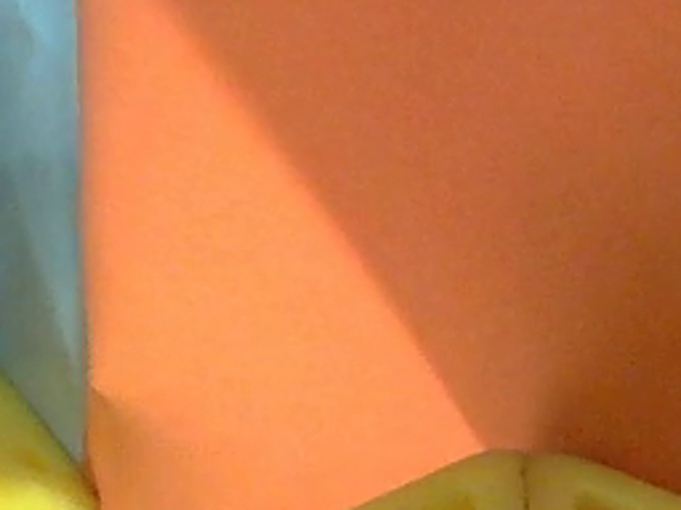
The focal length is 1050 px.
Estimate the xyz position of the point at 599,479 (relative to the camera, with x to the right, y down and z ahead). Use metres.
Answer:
(0.021, 0.018, 0.085)

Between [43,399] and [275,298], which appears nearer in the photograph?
[275,298]

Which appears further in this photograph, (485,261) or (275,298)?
(275,298)

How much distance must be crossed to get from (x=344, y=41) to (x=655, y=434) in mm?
47

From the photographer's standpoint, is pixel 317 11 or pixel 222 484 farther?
pixel 222 484

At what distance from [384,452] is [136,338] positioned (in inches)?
1.80

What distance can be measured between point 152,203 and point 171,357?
20mm

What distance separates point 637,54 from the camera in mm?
79

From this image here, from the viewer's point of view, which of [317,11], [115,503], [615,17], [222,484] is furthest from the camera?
[115,503]

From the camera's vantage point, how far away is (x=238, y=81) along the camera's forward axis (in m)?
0.117

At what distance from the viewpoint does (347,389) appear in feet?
0.373

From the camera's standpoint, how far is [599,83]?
82 millimetres

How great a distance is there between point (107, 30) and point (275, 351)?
1.85 inches

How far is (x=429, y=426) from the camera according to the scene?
10.6 centimetres

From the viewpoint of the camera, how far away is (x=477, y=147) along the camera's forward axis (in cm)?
9.3

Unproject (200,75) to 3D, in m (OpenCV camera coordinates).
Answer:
(-0.016, -0.021, 0.122)

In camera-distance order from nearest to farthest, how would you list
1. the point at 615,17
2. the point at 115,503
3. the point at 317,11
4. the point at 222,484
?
1. the point at 615,17
2. the point at 317,11
3. the point at 222,484
4. the point at 115,503

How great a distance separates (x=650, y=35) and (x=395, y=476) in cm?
5.5

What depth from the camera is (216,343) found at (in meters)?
0.131

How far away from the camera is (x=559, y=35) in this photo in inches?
3.29

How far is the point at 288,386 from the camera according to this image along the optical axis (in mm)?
122

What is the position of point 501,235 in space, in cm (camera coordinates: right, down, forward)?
(1.4, -0.2, 9.3)
